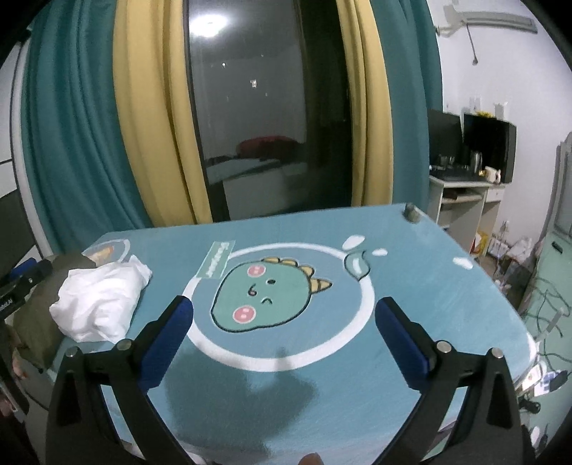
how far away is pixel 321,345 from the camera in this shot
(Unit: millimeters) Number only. 266
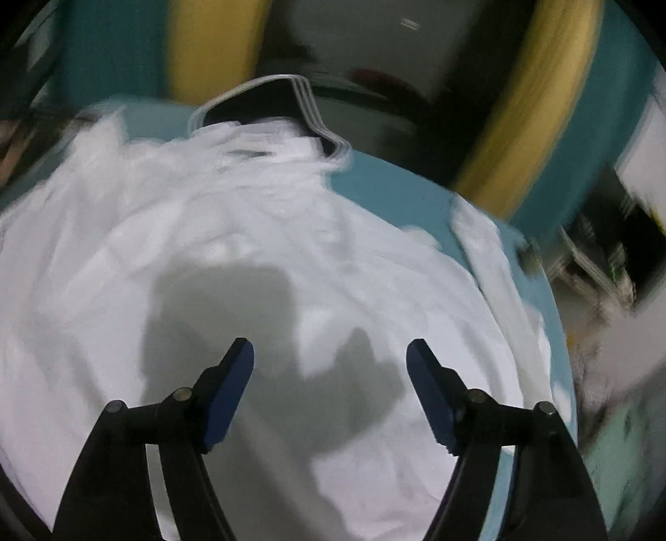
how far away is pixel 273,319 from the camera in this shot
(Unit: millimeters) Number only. 153
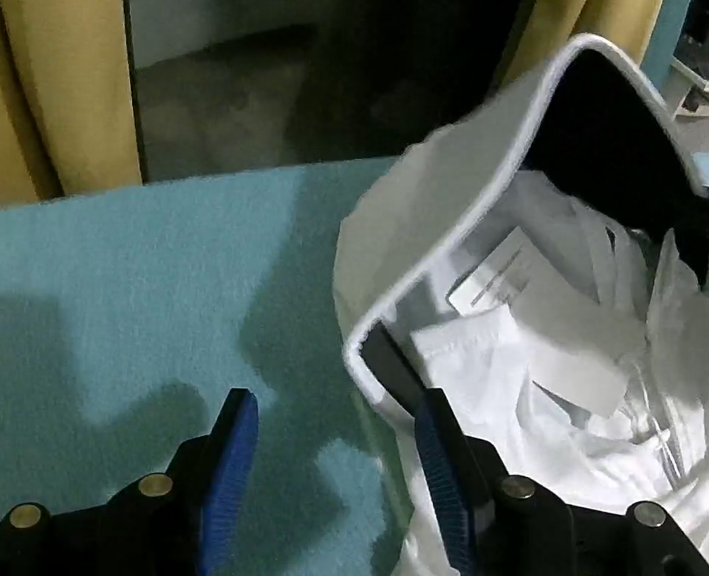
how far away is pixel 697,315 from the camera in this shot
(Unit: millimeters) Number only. 194
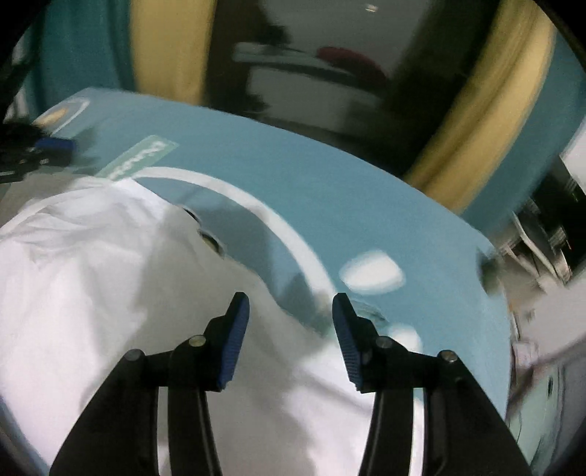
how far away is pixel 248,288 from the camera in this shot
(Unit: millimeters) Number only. 164
